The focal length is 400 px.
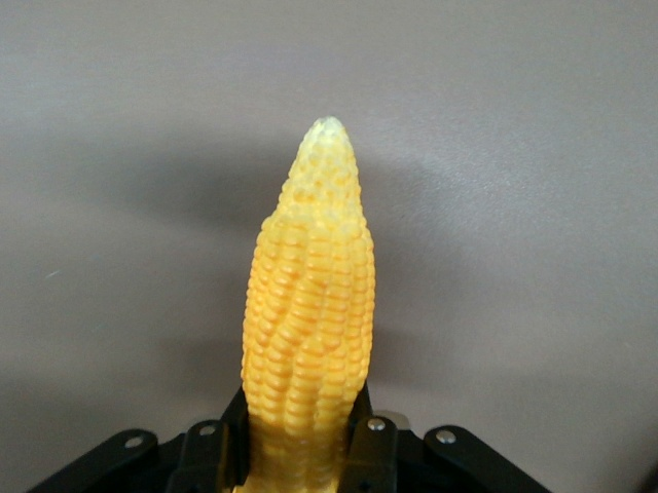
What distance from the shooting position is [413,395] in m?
0.190

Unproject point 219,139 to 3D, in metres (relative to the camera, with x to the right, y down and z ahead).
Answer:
(-0.050, -0.049, 0.177)

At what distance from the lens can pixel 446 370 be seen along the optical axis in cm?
18.7

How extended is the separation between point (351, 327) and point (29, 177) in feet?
0.567

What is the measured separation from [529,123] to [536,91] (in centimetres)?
1.3

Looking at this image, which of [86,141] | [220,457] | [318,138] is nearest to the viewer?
[220,457]

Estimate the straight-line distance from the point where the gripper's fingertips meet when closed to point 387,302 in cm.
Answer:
5.4

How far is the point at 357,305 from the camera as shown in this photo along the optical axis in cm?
11.9

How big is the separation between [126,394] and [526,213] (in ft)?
0.695

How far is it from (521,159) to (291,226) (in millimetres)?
112

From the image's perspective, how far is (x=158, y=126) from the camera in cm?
17.8

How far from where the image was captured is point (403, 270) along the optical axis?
181mm

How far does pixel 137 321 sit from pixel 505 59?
8.08 inches

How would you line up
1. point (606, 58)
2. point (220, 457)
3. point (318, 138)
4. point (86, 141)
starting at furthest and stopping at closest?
point (86, 141) → point (606, 58) → point (318, 138) → point (220, 457)

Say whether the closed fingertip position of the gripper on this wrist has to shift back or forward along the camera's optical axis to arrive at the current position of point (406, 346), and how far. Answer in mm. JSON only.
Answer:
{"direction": "forward", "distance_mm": 23}

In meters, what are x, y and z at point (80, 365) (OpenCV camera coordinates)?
(-0.128, 0.060, 0.200)

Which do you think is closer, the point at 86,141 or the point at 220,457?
the point at 220,457

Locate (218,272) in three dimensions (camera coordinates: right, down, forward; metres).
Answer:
(-0.053, 0.012, 0.187)

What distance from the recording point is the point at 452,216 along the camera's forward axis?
0.175m

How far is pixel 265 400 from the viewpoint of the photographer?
0.393 ft

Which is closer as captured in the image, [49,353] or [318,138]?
[318,138]

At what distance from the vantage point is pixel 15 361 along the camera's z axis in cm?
20.3

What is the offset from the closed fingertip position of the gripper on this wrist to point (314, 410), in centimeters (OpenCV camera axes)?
(0.6, -1.1, -4.6)

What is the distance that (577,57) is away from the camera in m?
0.161

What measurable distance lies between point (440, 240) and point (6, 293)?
213mm

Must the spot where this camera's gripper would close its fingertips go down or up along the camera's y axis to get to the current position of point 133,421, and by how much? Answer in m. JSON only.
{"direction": "down", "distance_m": 0.030}
